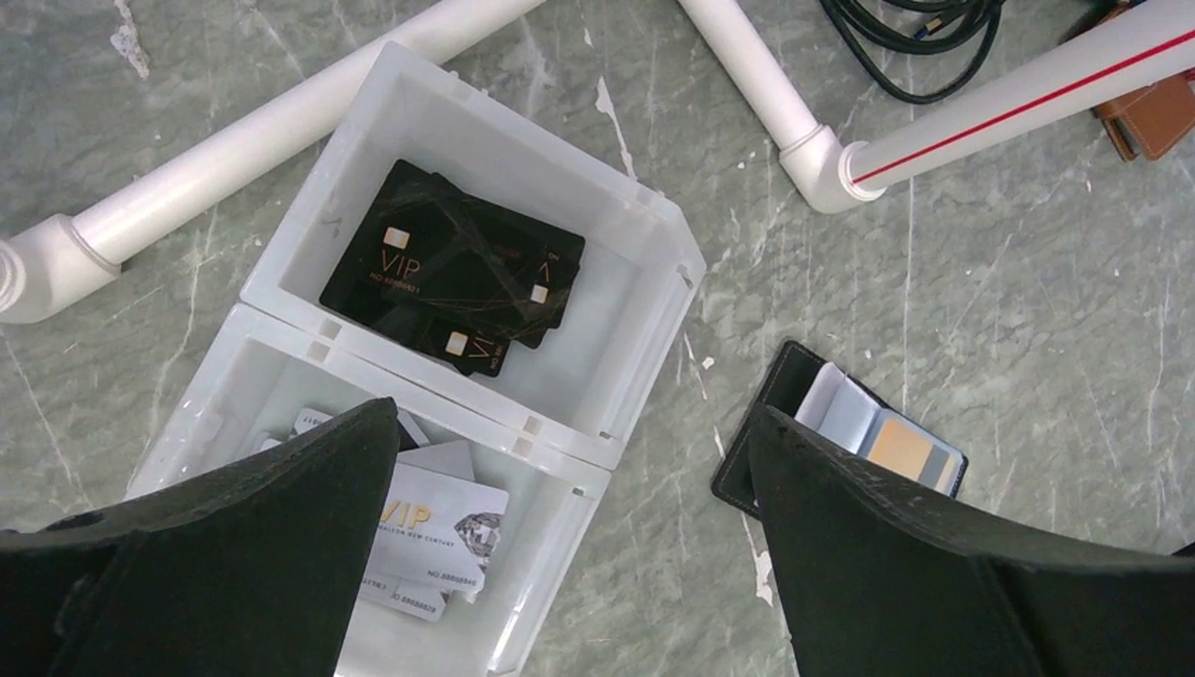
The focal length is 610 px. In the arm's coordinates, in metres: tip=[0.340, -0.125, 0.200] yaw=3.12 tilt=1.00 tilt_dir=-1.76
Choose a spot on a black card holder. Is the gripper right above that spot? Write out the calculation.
Black card holder: at (798, 363)
Spot straight below the gripper: (516, 406)
Gap right in the picture ~ 0.179 m
Gap up in the picture ~ 0.027 m
Picture right, in the arm's axes = (cos(yaw), sin(yaw)) = (cos(3.12), sin(3.12)) = (-1.000, 0.022)
Picture up, in the arm's axes = (-sin(yaw), cos(yaw)) = (-0.022, -1.000)
Move = gap right * picture right + gap up * picture up = 0.179 * (-1.000, 0.022) + 0.027 * (-0.022, -1.000) = (-0.180, -0.023) m
Goal = tip + move = (0.340, -0.125) + (-0.180, -0.023) = (0.160, -0.148) m
Length of the move = sqrt((-0.180)**2 + (-0.023)**2) = 0.181 m
Lined up (within 0.02 m)? 0.181 >= 0.02, so no
